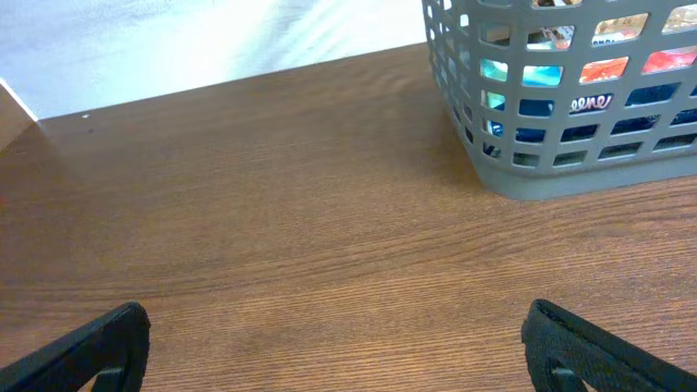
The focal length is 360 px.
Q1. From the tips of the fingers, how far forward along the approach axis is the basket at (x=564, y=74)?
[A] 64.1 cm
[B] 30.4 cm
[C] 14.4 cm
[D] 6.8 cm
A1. [C] 14.4 cm

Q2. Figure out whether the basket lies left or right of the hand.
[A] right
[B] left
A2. [A] right

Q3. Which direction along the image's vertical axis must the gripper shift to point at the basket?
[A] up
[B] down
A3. [A] up

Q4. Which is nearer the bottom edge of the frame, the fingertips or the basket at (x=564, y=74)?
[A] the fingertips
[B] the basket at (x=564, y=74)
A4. [A] the fingertips

